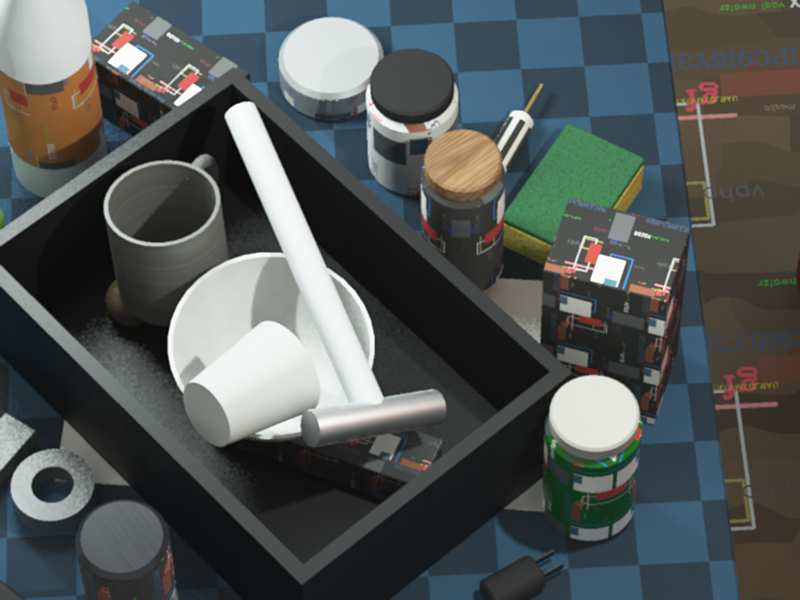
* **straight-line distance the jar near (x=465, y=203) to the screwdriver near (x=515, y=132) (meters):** 0.2
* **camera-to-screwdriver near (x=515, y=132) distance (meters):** 2.6
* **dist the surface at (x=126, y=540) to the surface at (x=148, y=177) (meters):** 0.3
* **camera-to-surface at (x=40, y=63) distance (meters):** 2.5
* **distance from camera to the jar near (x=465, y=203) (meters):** 2.4
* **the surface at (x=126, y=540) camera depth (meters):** 2.3
